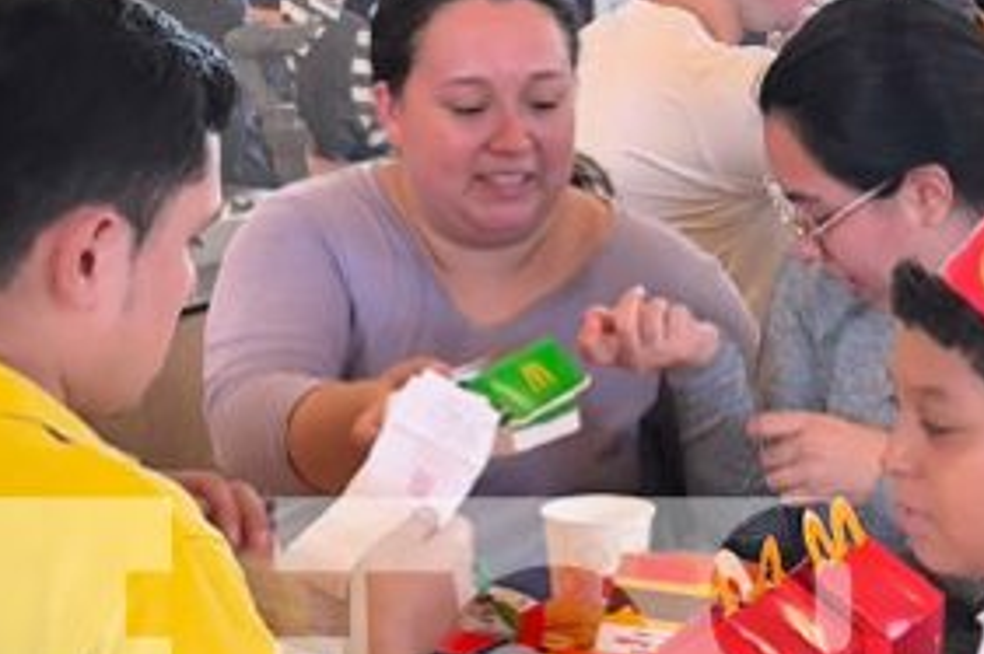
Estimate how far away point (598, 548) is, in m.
2.371
